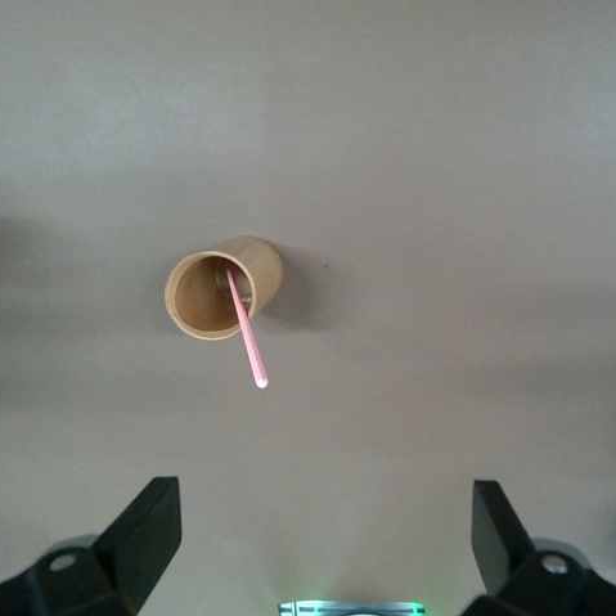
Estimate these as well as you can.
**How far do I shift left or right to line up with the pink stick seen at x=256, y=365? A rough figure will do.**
Left: 0.08 metres

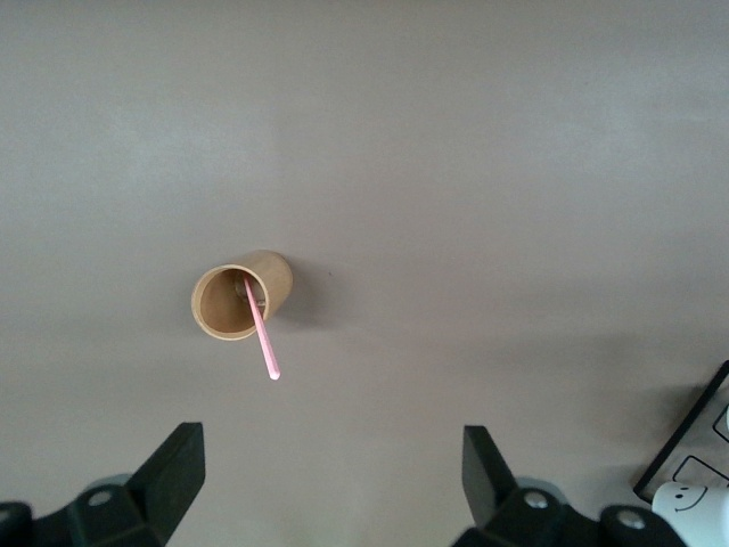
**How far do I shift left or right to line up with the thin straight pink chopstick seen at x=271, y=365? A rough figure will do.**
Left: 0.08 metres

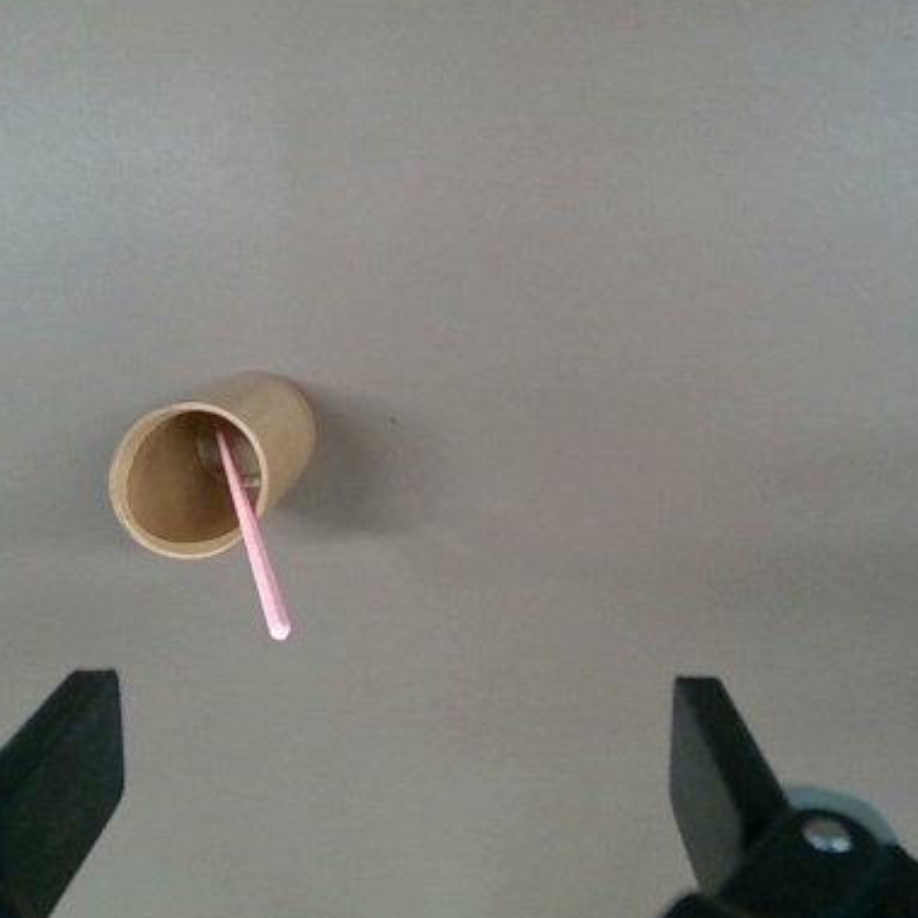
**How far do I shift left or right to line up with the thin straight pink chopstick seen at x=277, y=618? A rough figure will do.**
Left: 0.07 metres

